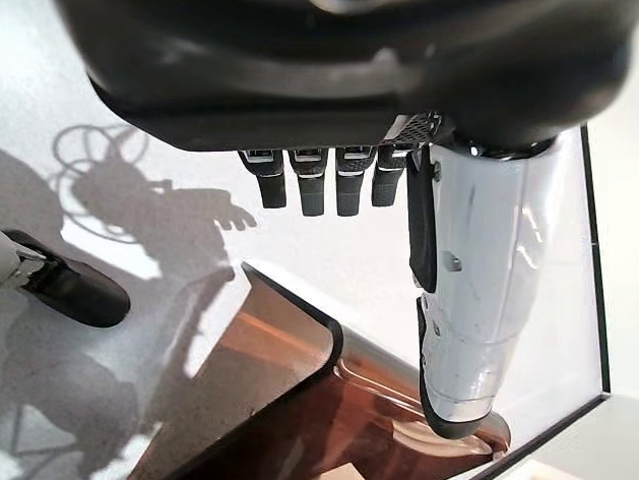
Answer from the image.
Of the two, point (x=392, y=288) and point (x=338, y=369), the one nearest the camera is point (x=338, y=369).
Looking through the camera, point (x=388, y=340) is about 725 mm away.
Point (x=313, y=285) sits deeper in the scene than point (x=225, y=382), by 88 mm.
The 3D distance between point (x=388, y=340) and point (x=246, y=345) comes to 321 mm.
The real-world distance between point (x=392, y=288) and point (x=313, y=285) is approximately 202 mm.
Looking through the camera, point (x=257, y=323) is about 580 mm away.
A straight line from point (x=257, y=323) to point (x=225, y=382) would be 104 mm long.
